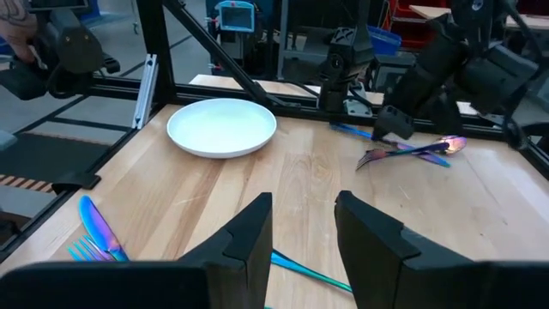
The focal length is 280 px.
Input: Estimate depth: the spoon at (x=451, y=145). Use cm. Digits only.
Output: 50.2
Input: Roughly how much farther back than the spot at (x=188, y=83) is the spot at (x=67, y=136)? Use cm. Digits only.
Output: 129.6
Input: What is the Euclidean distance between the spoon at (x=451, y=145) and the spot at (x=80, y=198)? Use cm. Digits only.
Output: 60.3
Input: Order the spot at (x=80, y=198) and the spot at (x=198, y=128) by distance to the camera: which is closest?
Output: spot at (x=80, y=198)
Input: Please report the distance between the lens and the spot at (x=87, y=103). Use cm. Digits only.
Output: 241.8
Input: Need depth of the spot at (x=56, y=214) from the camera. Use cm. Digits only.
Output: 35.0
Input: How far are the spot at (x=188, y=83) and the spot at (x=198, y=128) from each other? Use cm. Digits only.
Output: 23.1
